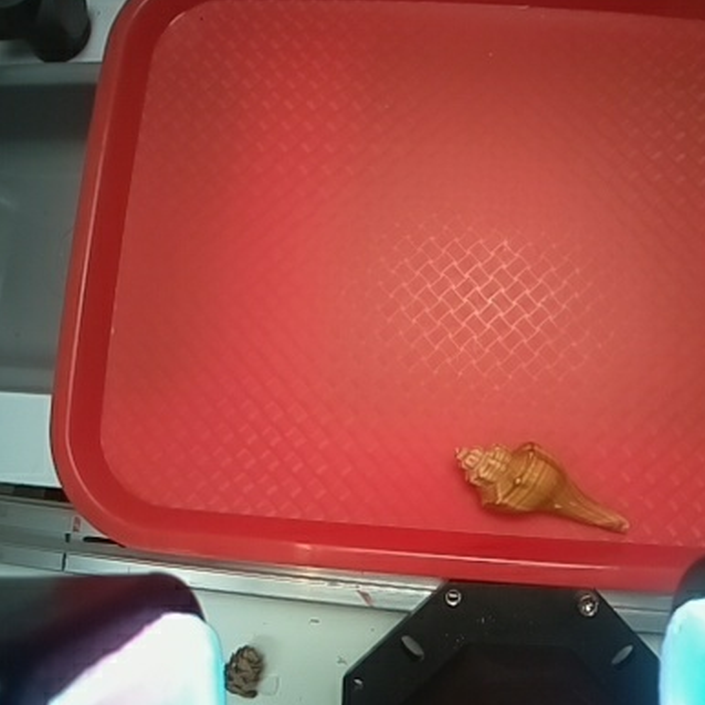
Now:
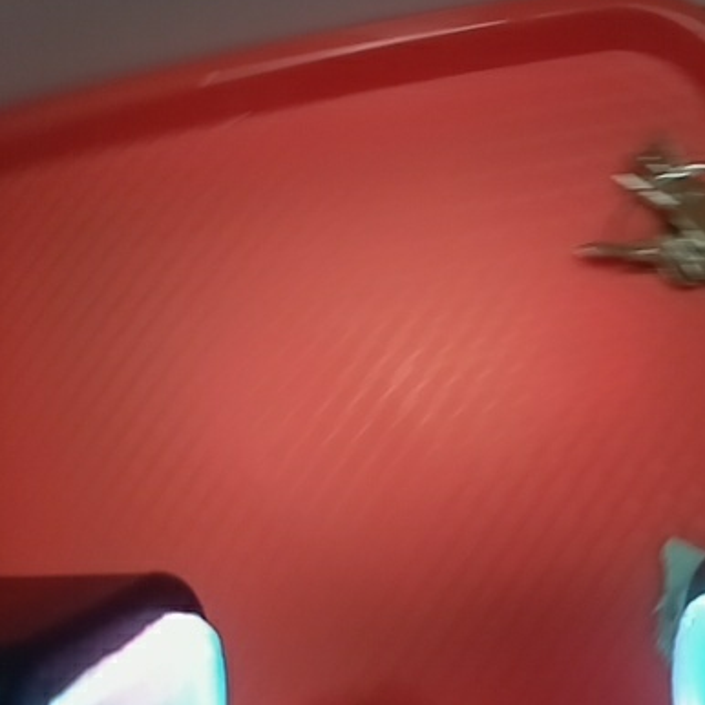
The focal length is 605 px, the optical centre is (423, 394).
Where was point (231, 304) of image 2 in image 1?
[492, 139]
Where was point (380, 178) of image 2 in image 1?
[624, 78]
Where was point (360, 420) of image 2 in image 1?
[572, 245]
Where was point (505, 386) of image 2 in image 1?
[684, 246]
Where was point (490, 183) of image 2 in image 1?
[704, 102]
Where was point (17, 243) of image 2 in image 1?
[331, 56]
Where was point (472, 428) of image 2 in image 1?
[654, 270]
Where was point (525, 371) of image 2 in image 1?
[701, 239]
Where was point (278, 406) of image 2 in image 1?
[512, 220]
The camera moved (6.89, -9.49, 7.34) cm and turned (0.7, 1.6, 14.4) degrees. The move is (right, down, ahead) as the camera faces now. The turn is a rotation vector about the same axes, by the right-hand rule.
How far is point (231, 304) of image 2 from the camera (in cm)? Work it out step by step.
In image 1: (492, 139)
Lens distortion: small
Corrected for the turn = (492, 139) rotated by (-0.7, -1.6, -14.4) degrees = (411, 141)
Parallax in x = 411 − 231 = 180 px
Pixels from centre = 411 − 423 = -12 px
Depth = (focal length × move right − pixels from centre × move ahead) ÷ parallax = (605 × 6.89 − (-12) × 7.34) ÷ 180 = (4168.45 − (-88.08)) ÷ 180 = 4256.53 ÷ 180 = 23.6 cm
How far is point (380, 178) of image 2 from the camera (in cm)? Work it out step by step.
In image 1: (624, 78)
Lens distortion: too large to triangulate
Depth by eye ≈ 23.5 cm
